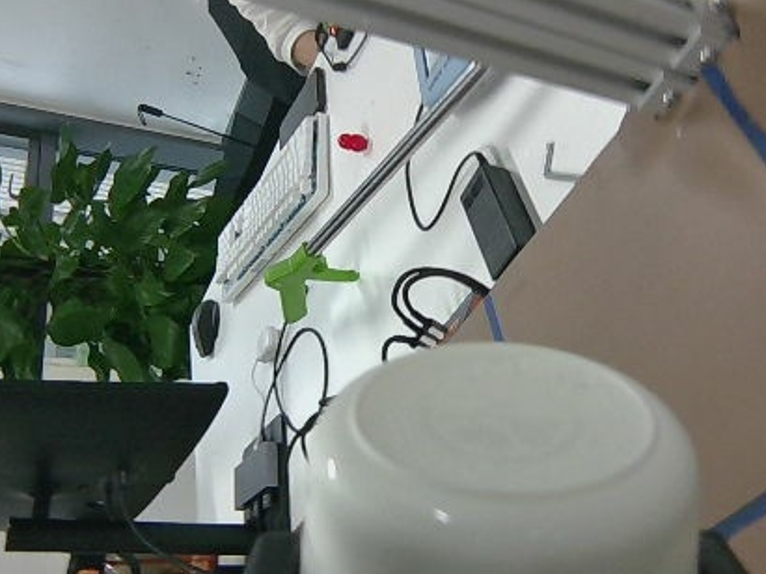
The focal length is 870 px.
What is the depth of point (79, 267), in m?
2.867
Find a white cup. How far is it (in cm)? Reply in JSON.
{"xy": [500, 513], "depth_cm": 10.6}
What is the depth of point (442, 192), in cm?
89.0
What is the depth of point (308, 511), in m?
0.125
